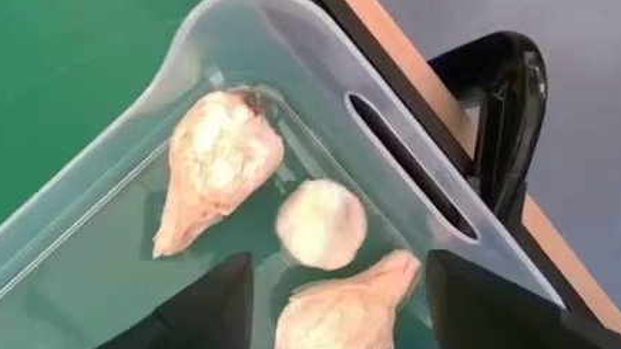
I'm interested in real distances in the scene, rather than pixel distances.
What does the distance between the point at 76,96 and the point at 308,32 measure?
0.356 feet

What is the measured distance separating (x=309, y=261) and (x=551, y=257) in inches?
4.23

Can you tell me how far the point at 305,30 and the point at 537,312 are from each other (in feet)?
0.293

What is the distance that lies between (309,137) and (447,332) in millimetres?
117

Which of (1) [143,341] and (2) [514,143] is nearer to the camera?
(1) [143,341]

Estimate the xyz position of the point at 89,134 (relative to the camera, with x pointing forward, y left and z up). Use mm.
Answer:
(183, 90, 16)

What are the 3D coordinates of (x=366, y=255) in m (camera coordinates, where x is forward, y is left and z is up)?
(0.200, -0.024, -0.035)

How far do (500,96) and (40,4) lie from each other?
0.592 ft

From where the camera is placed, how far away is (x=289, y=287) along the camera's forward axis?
0.648ft

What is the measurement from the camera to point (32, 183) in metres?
0.180

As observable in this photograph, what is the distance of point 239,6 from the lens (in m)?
0.124

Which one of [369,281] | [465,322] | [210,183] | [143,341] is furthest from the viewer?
[369,281]

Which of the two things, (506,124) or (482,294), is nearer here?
(482,294)

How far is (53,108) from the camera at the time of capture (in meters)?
0.180

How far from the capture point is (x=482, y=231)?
0.133 meters

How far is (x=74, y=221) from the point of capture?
183 mm

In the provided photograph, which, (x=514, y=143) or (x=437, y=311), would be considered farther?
(x=514, y=143)

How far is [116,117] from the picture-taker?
0.184 meters

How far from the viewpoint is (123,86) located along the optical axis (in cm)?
18.4

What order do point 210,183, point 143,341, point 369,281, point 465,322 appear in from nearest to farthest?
point 143,341
point 465,322
point 210,183
point 369,281

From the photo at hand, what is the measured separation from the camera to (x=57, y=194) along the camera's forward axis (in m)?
0.182

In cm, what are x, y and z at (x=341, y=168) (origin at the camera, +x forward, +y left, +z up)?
(19.8, -1.3, 0.2)

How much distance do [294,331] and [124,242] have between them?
0.080 metres
